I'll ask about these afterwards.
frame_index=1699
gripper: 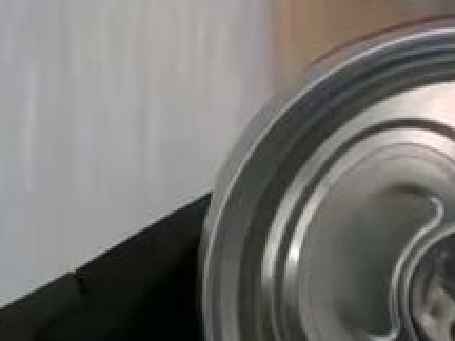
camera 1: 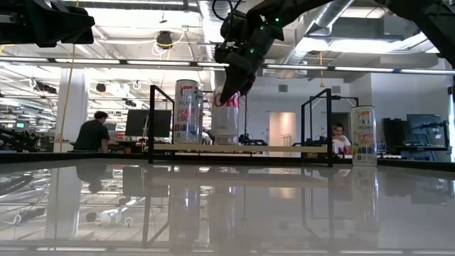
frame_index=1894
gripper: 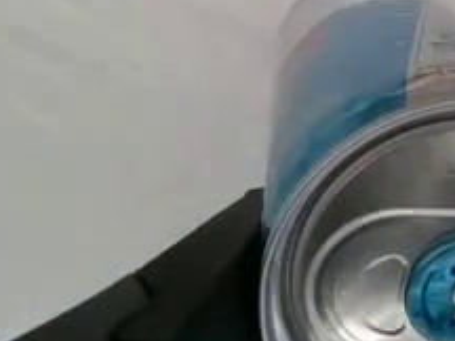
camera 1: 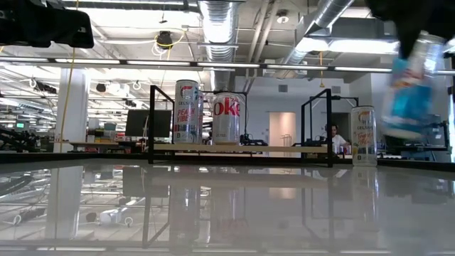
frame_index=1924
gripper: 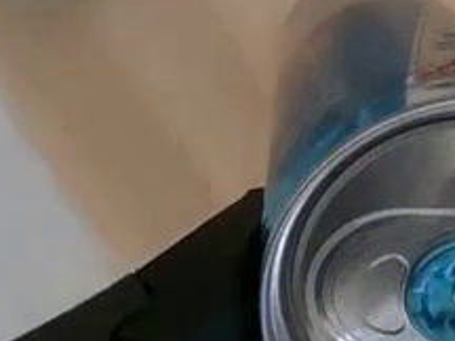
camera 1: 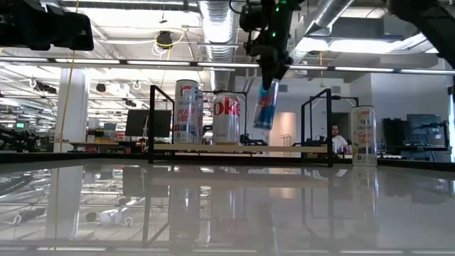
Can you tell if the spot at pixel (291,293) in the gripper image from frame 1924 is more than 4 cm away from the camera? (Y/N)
Y
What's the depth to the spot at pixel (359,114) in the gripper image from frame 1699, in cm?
~8 cm
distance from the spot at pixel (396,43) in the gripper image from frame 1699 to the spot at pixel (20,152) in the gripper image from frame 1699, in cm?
~22 cm
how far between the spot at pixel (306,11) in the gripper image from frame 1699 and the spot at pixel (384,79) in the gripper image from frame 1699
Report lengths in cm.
~14 cm
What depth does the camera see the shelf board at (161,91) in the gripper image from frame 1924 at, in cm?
~26 cm
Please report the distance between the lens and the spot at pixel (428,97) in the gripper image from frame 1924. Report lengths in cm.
~8 cm
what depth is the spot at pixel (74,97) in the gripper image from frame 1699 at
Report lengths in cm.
~28 cm
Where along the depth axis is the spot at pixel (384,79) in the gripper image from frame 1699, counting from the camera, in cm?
~8 cm
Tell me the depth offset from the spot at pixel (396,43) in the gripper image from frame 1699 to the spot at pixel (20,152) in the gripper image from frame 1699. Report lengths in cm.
~20 cm
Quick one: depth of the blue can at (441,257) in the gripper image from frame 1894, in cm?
~8 cm
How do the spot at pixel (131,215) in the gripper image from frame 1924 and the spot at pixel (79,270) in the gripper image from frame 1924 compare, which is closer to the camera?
the spot at pixel (131,215) in the gripper image from frame 1924
